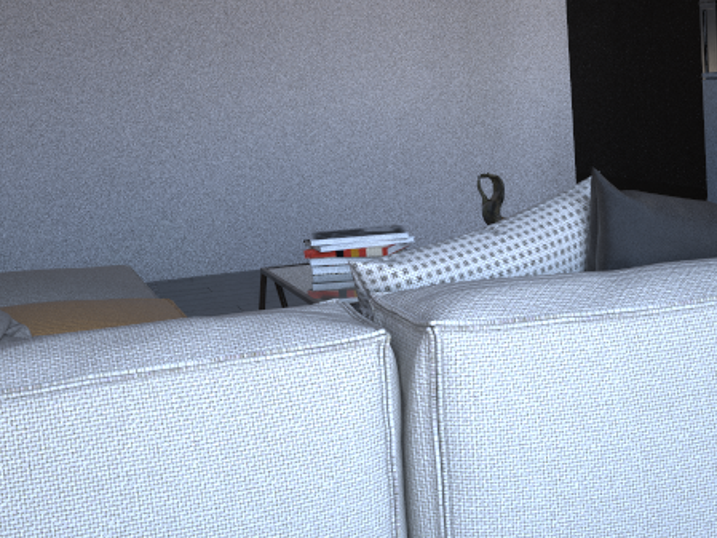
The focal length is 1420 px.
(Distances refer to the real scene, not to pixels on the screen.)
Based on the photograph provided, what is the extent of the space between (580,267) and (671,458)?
465 millimetres

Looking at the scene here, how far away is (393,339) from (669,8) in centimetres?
792

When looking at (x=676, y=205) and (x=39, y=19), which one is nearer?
(x=676, y=205)

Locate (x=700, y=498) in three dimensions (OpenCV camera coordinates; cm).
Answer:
(43, 29, 178)

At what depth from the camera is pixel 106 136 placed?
6691mm

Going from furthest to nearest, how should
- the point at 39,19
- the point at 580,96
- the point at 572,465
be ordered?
1. the point at 580,96
2. the point at 39,19
3. the point at 572,465

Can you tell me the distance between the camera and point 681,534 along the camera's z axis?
177 cm

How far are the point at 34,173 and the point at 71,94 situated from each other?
402mm

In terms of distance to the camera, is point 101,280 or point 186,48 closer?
point 101,280

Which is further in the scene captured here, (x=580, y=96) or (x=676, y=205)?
(x=580, y=96)

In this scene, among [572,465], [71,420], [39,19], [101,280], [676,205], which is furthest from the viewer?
[39,19]

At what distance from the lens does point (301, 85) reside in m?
6.90

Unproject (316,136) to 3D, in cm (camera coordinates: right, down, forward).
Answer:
(-20, -65, 695)

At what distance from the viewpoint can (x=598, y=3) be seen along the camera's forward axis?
10.4 meters

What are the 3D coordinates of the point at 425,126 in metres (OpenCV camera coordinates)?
(0.34, -0.71, 7.08)

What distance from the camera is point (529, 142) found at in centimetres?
723

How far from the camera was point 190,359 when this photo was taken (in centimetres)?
166

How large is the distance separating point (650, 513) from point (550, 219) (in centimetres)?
54

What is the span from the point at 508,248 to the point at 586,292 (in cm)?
26

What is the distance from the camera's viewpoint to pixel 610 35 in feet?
33.5

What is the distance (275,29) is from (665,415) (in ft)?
17.4

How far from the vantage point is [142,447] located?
1.62 meters

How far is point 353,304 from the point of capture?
3.31m
